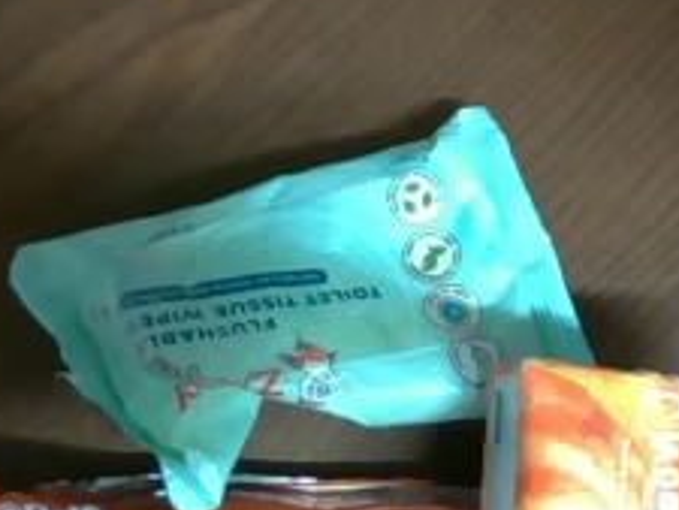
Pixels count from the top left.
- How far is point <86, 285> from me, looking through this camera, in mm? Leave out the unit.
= 231
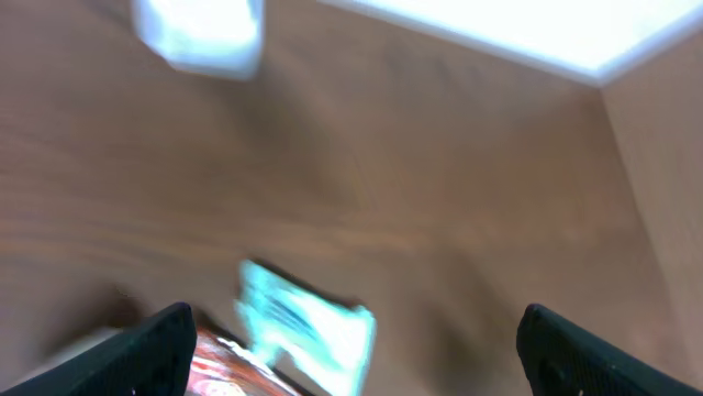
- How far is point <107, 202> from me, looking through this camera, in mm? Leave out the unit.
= 287
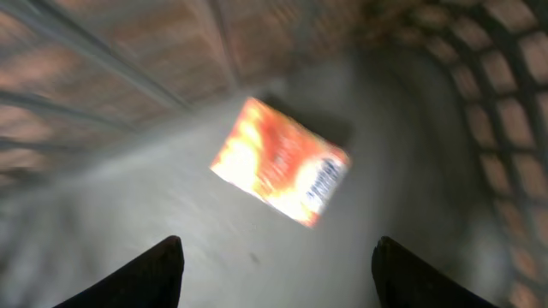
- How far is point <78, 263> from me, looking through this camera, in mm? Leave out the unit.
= 196
